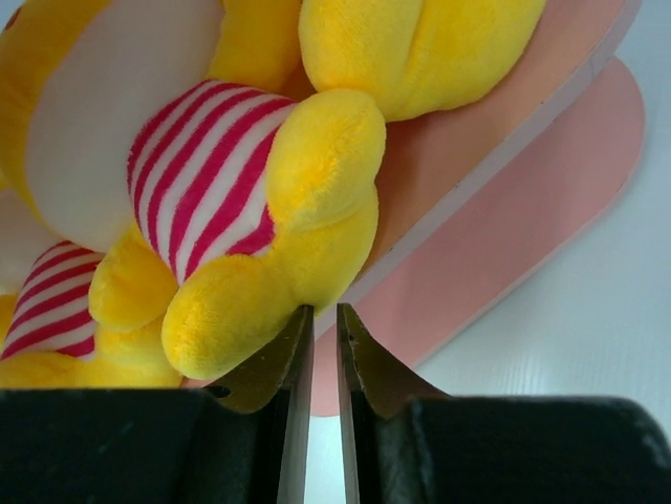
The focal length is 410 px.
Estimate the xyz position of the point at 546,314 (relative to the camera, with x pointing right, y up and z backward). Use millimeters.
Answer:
(154, -43, -297)

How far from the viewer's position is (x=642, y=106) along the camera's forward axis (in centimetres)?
27.0

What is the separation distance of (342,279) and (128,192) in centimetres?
9.1

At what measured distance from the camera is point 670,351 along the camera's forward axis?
0.253 metres

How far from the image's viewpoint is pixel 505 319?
0.313 meters

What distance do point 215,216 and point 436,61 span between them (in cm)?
8.1

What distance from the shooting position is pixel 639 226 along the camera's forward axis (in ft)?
0.904

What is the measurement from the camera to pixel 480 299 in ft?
1.007

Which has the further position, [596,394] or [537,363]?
[537,363]

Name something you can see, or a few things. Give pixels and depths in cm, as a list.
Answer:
- yellow animal (304, 158): 10.3 cm

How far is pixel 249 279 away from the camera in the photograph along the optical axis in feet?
0.381

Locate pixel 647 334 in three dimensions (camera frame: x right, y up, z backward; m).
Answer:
(0.201, -0.051, -0.262)

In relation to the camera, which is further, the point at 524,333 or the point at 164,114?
the point at 524,333

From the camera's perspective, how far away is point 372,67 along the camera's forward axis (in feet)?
0.353

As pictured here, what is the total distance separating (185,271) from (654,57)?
351 mm

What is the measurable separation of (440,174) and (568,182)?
18.0 cm

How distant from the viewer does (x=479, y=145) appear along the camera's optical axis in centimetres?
15.1

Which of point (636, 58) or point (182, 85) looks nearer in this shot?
point (182, 85)
